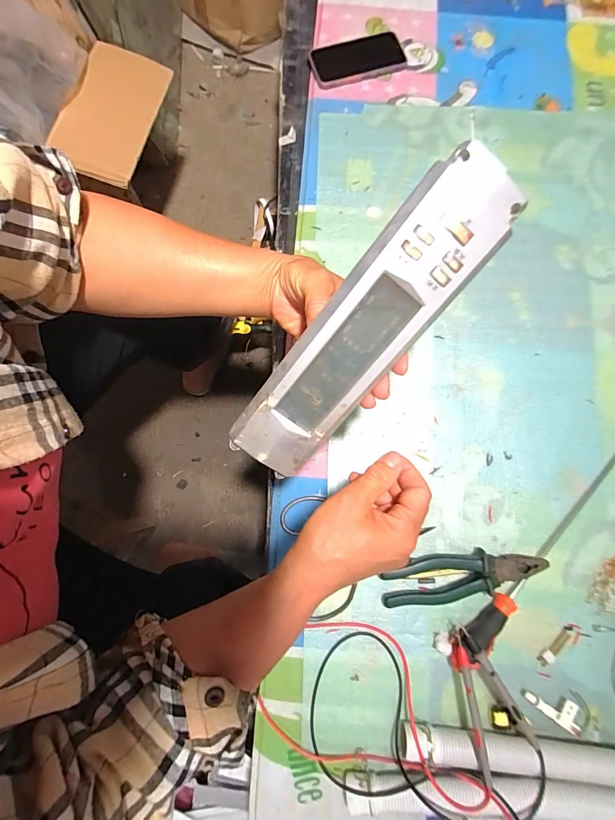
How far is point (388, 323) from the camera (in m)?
0.28
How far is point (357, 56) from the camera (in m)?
0.62
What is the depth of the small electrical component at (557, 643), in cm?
44.3
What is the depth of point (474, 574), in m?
0.44
